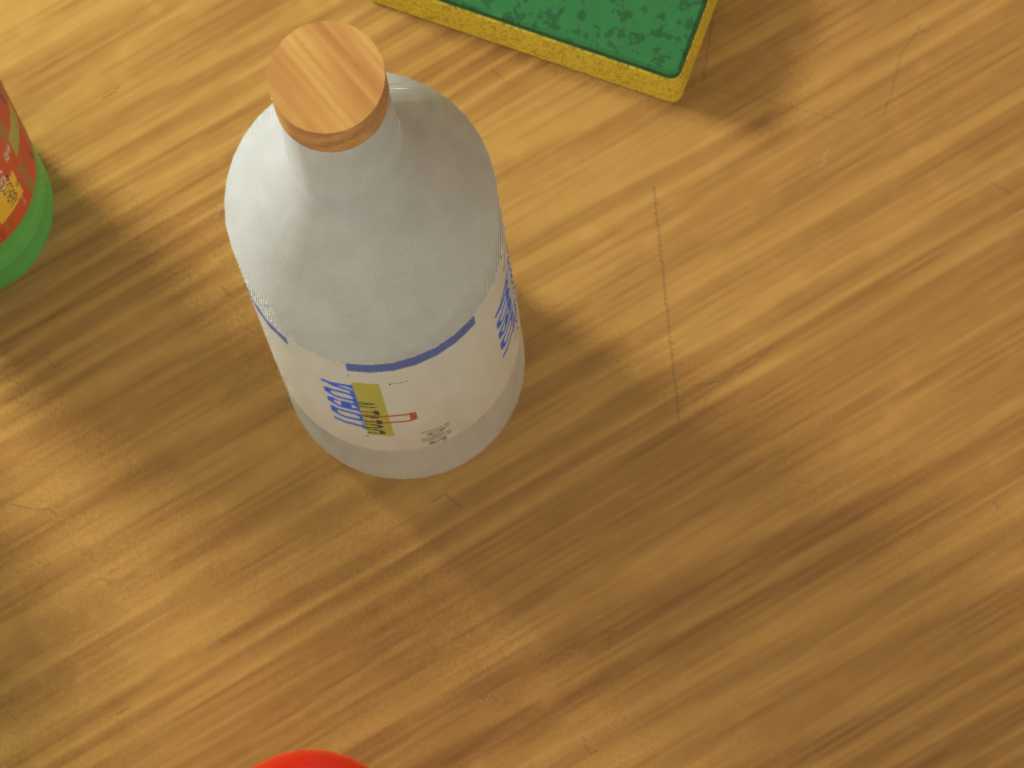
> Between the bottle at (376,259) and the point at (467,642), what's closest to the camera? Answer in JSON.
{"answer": "bottle at (376,259)"}
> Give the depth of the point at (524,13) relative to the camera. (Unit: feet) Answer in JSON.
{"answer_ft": 4.8}
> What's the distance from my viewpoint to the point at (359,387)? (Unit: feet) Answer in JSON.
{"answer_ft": 4.5}
